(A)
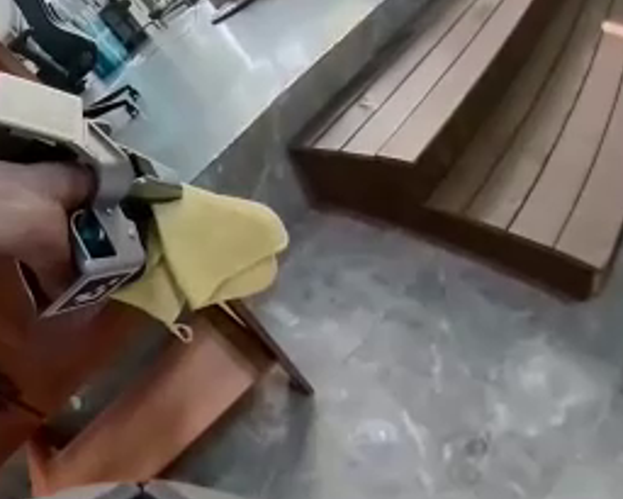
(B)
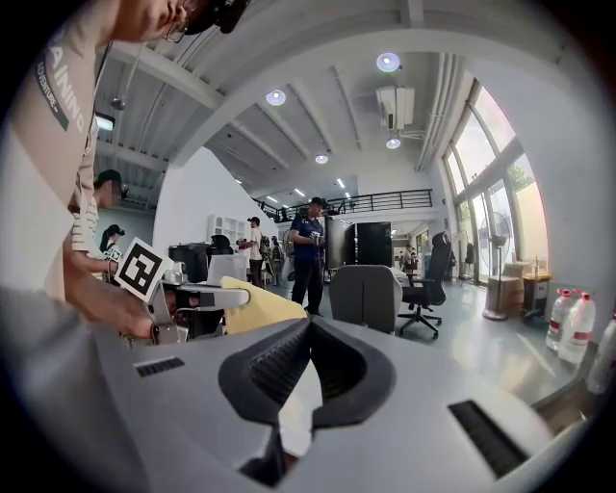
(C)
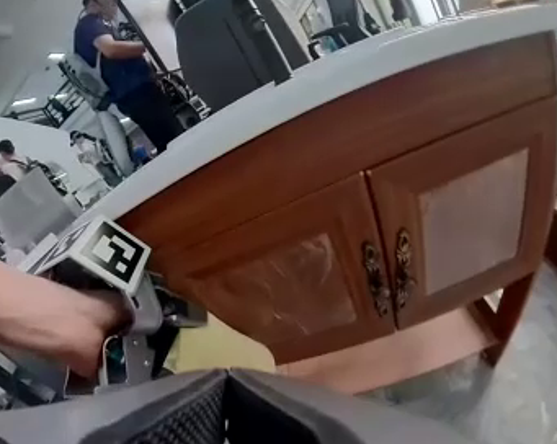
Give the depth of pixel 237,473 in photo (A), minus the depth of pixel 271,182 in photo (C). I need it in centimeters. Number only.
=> 38.9
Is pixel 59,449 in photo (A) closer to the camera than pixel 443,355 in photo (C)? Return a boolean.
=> false
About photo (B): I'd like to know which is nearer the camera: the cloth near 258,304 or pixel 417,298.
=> cloth near 258,304
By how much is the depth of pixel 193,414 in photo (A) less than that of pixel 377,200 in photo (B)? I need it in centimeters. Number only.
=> 496.1
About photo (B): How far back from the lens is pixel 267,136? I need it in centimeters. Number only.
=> 488.2
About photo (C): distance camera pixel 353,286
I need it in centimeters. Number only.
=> 31.6
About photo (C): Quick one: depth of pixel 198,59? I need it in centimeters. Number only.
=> 73.3
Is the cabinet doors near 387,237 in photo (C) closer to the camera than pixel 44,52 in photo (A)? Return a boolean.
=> true
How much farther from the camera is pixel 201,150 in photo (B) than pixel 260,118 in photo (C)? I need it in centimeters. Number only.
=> 247.3
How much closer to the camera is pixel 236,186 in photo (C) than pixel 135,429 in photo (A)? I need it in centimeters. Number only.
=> 36.0
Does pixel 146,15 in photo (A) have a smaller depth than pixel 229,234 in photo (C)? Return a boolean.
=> false
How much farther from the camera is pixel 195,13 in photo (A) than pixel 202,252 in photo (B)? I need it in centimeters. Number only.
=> 142.8
